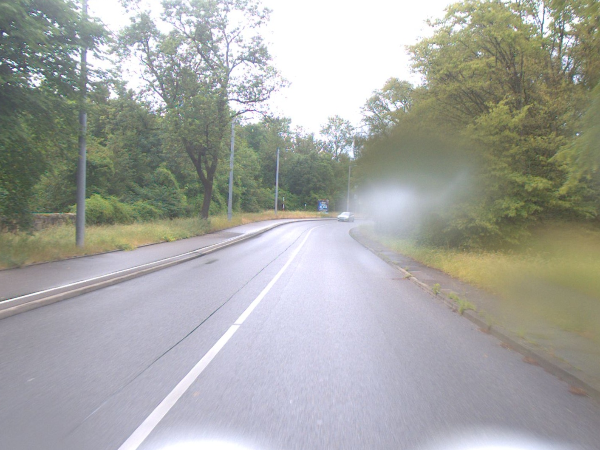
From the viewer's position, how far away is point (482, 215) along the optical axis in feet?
77.4

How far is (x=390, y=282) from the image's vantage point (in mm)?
19007

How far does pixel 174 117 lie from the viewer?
4274 centimetres

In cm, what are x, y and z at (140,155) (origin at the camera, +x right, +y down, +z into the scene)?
(-1414, -588, 6181)

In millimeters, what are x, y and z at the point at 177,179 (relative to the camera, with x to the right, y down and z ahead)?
(-11679, -4098, 66592)

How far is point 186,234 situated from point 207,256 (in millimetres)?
11478

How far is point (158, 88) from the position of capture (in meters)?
43.4

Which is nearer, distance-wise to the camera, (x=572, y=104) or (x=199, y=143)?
(x=572, y=104)

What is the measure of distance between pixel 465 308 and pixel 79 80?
44.9 feet

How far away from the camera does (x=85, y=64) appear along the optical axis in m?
21.4

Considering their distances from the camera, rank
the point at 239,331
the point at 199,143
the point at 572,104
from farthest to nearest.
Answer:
the point at 199,143 → the point at 572,104 → the point at 239,331

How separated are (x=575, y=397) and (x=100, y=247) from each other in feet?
69.0

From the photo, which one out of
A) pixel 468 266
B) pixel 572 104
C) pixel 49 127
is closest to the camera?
pixel 468 266

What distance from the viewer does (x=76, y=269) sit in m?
18.7

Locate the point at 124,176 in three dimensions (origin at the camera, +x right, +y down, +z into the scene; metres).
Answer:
(-14.21, -3.76, 56.74)

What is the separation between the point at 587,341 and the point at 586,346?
2.12 ft

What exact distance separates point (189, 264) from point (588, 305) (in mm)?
15356

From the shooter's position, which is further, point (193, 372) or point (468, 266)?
point (468, 266)

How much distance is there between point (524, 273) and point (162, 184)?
49422 millimetres

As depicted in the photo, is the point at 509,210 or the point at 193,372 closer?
the point at 193,372

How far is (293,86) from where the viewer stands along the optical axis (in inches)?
1833

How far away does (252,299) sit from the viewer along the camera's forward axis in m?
14.1

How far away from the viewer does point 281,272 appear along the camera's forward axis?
2138cm
